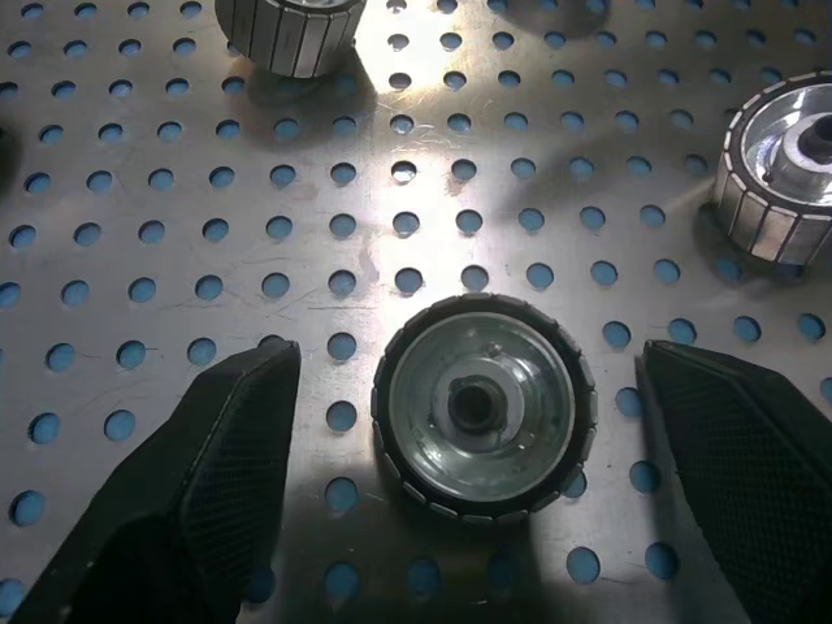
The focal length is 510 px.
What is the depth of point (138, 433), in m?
0.105
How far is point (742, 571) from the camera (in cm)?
7.0
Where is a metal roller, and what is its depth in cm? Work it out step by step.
Pixel: (295, 38)
Edges: (229, 39), (352, 39)
Apparent span = 352 - 229 = 123 px
Actual span ≈ 3.3 cm
Distance = focal length · actual span / apparent span = 510 · 3.3 / 123 = 13.7 cm
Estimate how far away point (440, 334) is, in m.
0.093
